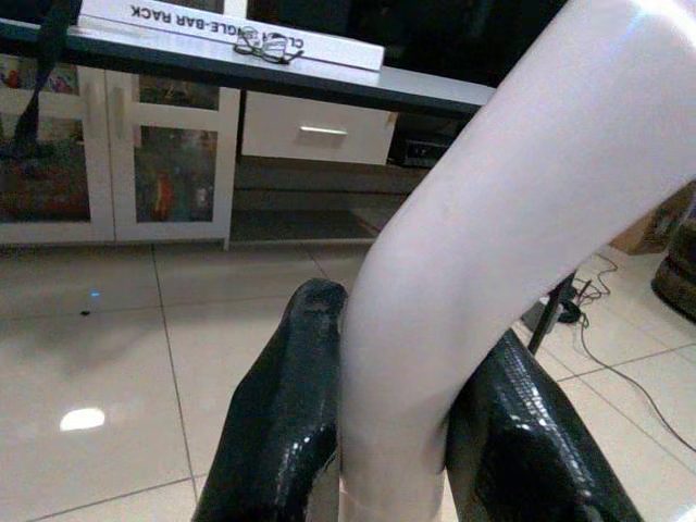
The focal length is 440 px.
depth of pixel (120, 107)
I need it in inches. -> approx. 41.6 in
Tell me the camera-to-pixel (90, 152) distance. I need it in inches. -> approx. 42.4 in
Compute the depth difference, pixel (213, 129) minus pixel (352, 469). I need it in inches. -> approx. 42.9 in
